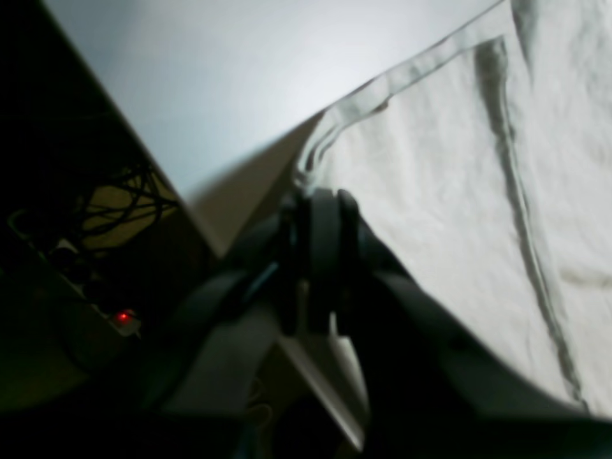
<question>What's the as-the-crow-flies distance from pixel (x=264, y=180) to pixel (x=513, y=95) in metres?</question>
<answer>Roughly 0.171 m in a straight line.</answer>
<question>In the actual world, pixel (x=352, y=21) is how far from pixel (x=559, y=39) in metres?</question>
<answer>Approximately 0.177 m.</answer>
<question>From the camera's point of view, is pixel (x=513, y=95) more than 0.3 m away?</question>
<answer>no</answer>
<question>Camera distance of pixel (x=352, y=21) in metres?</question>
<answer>0.159 m.</answer>
